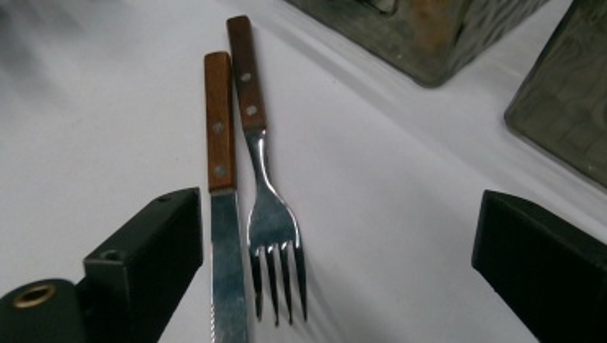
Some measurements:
1. Which is nearer to us in this shot, the wooden-handled steel knife near (223, 229) or the spot at (280, 121)? If it isn't there, say "missing".
wooden-handled steel knife near (223, 229)
2. How far away from the viewer does the spot at (447, 244) sit? Measure in centimeters.
15.5
3. Find the distance between the wooden-handled steel fork near (262, 196) and the camera. Measure in centimeters. If it isn't there, say "missing".
17.4
4. how far is it the spot at (108, 154) to the spot at (512, 221)
Measure in centimeters.
19.8
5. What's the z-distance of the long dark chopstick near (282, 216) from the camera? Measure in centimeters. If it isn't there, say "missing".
missing
